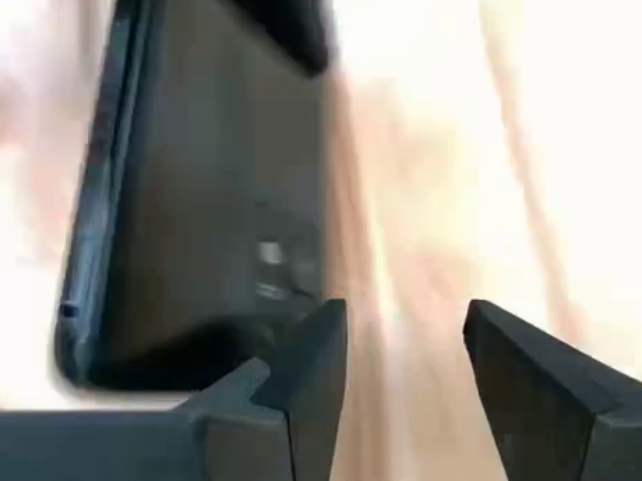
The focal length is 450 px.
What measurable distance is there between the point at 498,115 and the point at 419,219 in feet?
0.158

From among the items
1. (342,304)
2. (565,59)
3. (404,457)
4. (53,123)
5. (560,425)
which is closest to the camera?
(560,425)

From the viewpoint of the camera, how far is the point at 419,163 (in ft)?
0.507

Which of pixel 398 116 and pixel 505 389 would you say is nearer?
pixel 505 389

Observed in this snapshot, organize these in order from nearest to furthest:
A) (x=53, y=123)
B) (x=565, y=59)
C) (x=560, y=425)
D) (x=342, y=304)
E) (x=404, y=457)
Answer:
(x=560, y=425)
(x=342, y=304)
(x=404, y=457)
(x=565, y=59)
(x=53, y=123)

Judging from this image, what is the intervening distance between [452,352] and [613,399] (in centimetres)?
7.7

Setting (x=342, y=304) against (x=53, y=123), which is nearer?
(x=342, y=304)

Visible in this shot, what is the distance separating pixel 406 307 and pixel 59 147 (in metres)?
0.152

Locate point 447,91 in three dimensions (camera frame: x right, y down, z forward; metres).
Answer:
(0.046, -0.055, 0.161)

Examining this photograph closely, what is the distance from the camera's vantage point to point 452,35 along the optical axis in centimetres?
16.9

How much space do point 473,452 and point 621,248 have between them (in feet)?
0.251

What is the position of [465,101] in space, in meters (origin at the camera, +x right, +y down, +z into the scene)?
(0.052, -0.050, 0.158)

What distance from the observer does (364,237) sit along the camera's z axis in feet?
0.494

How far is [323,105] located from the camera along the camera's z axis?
0.538ft

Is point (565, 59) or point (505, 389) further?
point (565, 59)

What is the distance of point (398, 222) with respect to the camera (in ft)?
0.490

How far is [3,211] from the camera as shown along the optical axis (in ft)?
0.613

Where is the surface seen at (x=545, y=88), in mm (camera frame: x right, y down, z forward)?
(80, -54, 153)

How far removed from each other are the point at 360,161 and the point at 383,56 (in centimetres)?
4.6

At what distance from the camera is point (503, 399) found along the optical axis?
3.22 inches

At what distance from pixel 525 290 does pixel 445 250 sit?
0.090ft

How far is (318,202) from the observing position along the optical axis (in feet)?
0.501

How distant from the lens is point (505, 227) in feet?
0.461
